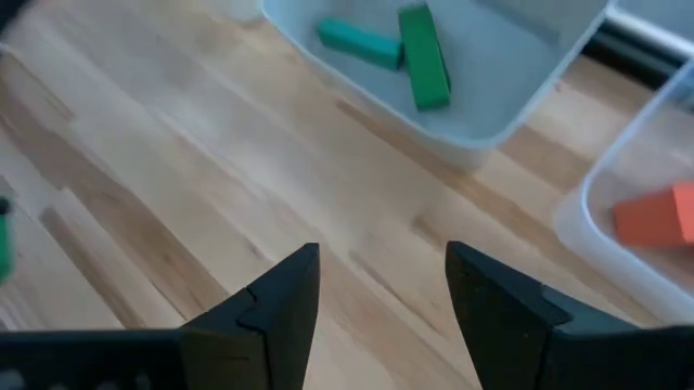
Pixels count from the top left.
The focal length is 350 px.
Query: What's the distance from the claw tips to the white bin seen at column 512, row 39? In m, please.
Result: 0.248 m.
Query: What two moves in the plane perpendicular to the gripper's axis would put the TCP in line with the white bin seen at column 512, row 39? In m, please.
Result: 0.114 m right / 0.075 m up.
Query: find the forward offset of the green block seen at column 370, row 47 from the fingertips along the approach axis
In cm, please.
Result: 20.7 cm.
